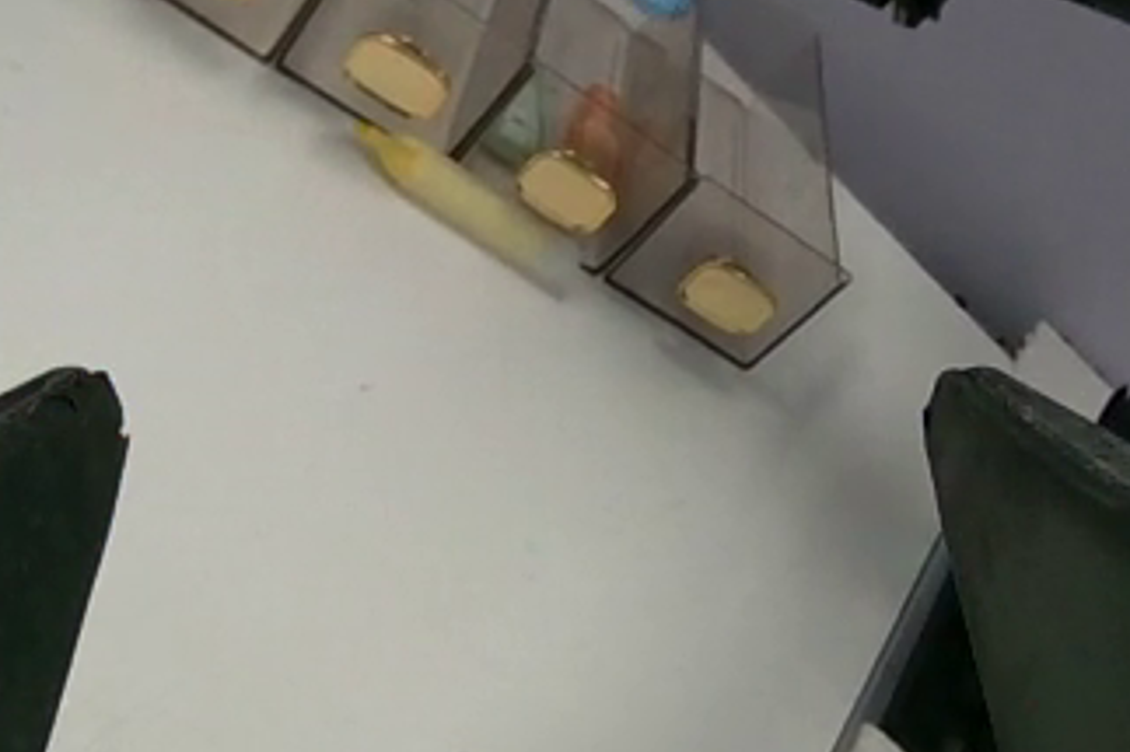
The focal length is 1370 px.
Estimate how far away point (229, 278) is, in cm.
43.7
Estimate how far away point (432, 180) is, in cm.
52.1
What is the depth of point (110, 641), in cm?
33.2
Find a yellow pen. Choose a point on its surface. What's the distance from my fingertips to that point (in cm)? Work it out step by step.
Where the fingertips would meet: at (519, 393), depth ~ 14.9 cm
Yellow pen: at (460, 190), depth ~ 52.5 cm
Forward = object depth - fingertip depth = 52.5 - 14.9 = 37.6 cm
Right of the fingertips ~ -3.7 cm
Down from the fingertips ~ -3.7 cm
Distance = sqrt(forward**2 + right**2 + down**2) = sqrt(37.6**2 + (-3.7)**2 + (-3.7)**2) = 38.0 cm
